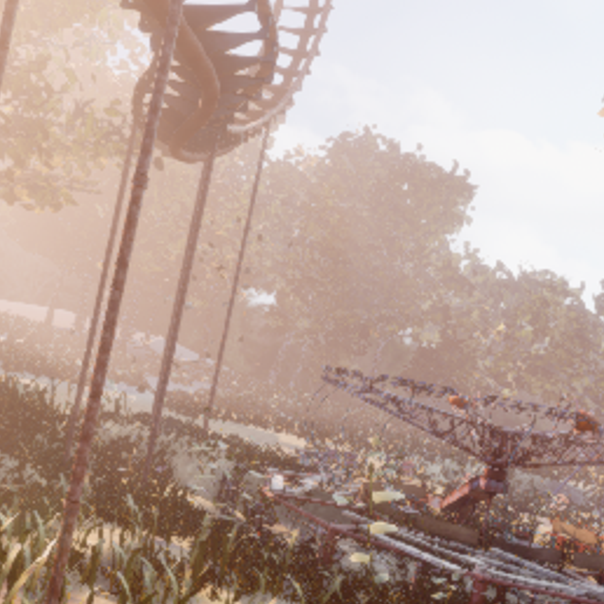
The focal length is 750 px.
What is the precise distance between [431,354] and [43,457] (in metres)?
46.7

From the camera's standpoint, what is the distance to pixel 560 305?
7733 cm

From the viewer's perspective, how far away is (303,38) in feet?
99.9

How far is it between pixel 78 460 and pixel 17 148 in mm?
23988

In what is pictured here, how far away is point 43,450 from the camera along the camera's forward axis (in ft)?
63.1

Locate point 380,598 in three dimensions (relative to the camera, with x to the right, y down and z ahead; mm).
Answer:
(1359, 5359, 13154)

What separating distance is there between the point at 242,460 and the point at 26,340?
125 feet

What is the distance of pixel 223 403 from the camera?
47.1m

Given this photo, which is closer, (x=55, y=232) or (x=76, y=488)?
(x=76, y=488)

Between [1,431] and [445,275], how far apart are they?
60.5 metres

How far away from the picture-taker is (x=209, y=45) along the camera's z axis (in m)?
12.9

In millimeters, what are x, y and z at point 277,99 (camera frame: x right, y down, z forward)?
(-1107, -7646, 29745)

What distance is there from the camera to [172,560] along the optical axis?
12501 millimetres

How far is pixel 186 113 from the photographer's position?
16.3m

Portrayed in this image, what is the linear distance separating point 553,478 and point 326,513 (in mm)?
28326

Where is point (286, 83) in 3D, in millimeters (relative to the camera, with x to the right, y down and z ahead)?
(-755, -8351, 30105)

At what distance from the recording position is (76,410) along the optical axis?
18727mm

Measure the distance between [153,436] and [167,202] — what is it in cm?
5882

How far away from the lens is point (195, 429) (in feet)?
92.1
